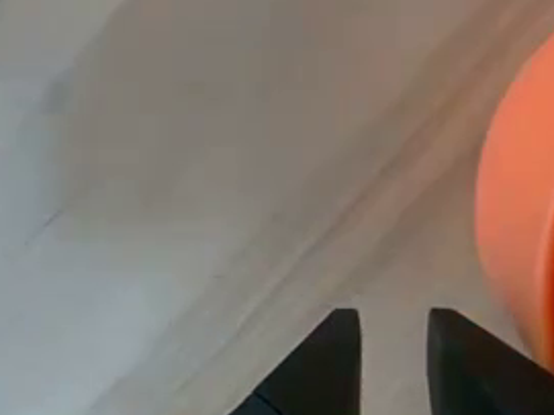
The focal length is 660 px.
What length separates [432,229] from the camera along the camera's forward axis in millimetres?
129

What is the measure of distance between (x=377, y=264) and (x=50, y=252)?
64mm

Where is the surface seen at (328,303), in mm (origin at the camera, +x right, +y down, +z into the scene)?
(11, 20, 134)

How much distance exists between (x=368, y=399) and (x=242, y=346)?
0.029 metres

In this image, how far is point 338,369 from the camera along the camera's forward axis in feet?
0.265

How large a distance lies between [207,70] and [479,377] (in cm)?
7.4

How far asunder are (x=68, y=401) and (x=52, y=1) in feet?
0.260

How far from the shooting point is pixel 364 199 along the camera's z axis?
0.128m

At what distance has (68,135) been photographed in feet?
0.416

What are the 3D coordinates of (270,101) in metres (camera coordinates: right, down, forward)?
(-0.001, -0.020, 0.124)

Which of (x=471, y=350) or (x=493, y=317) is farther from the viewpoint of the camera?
(x=493, y=317)

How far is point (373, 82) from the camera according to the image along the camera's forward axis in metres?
0.122

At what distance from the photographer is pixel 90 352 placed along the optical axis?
138 millimetres

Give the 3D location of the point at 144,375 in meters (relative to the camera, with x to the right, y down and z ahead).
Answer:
(-0.027, 0.035, 0.139)

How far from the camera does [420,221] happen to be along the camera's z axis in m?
0.129

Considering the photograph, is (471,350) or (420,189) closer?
(471,350)

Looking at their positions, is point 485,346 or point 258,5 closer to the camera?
point 485,346

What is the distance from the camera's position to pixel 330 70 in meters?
0.122

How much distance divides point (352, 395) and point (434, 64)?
6.8cm

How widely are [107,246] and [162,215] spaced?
1.3 centimetres

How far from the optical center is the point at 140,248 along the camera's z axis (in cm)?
13.2
